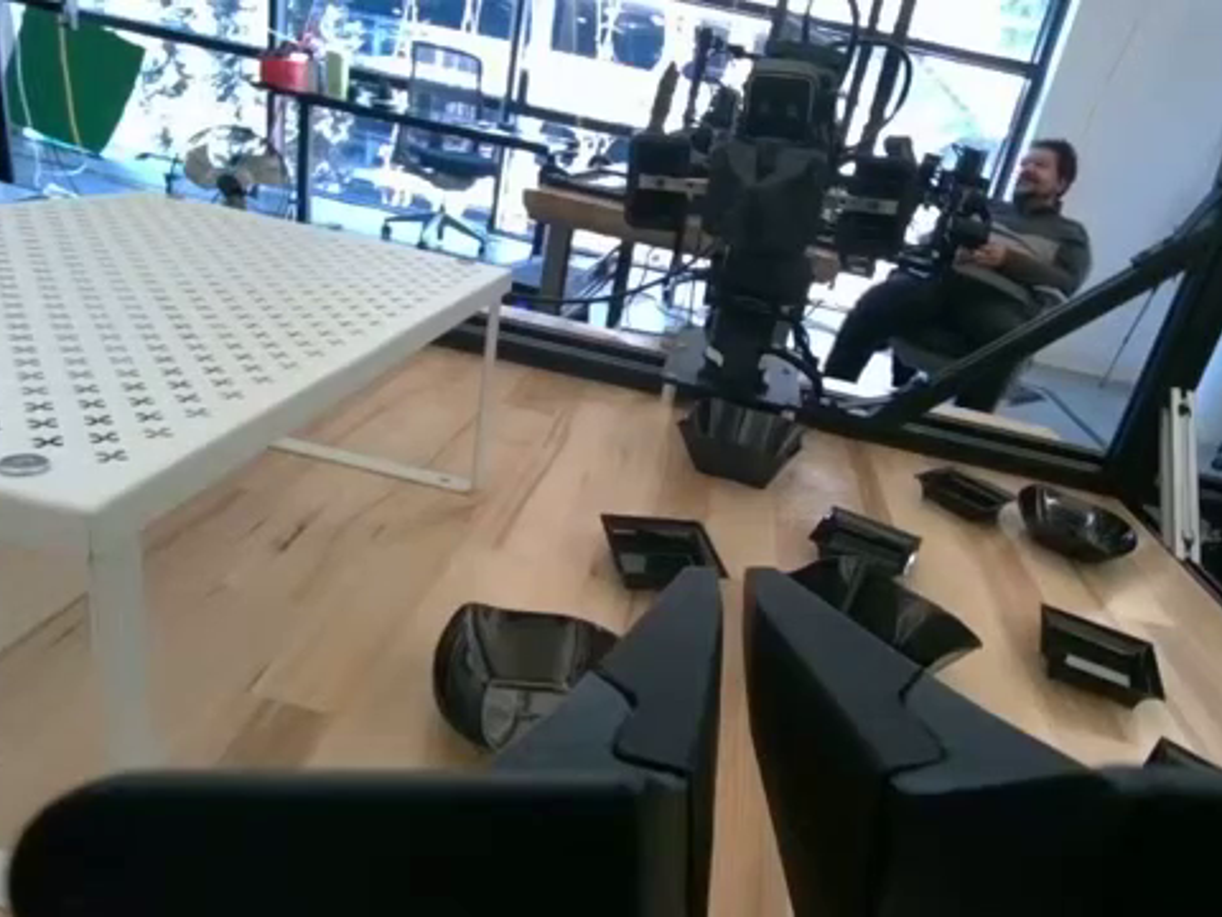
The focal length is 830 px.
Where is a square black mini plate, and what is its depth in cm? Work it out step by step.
Location: (658, 546)
Endpoints: (612, 551), (716, 551)
Size in pixels = 716 − 612 = 104 px
Real size ≈ 6.2 cm
Distance from the camera = focal length × real size / size in pixels = 830 × 6.2 / 104 = 49.5 cm
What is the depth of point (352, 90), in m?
3.558
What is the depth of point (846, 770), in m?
0.066
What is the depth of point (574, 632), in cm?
35.5
